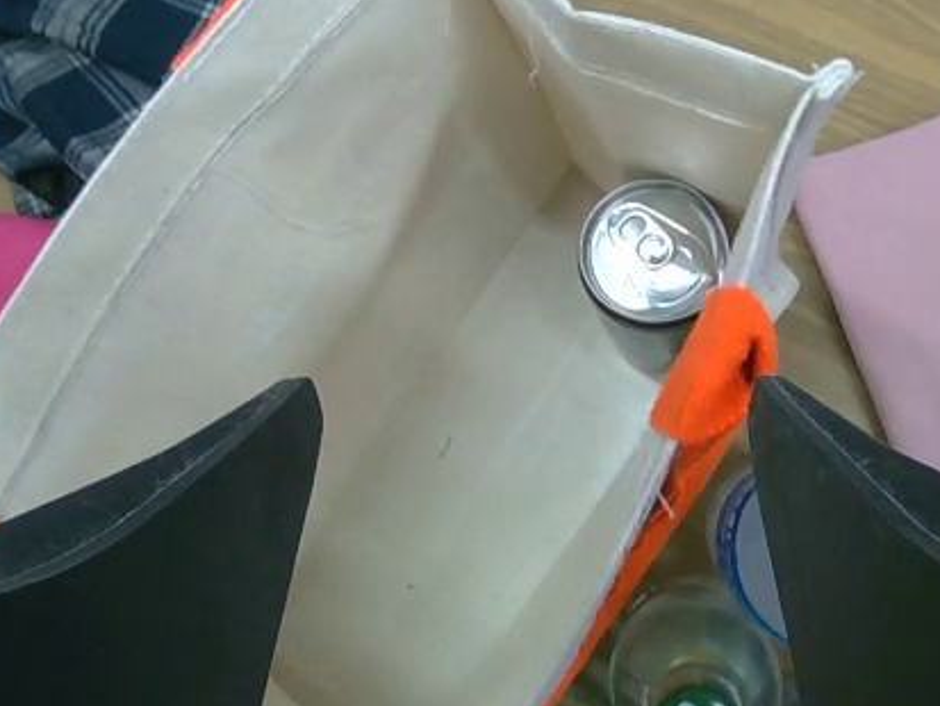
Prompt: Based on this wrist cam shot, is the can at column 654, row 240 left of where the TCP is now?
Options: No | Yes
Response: No

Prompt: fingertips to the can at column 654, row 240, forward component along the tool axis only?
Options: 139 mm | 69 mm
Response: 139 mm

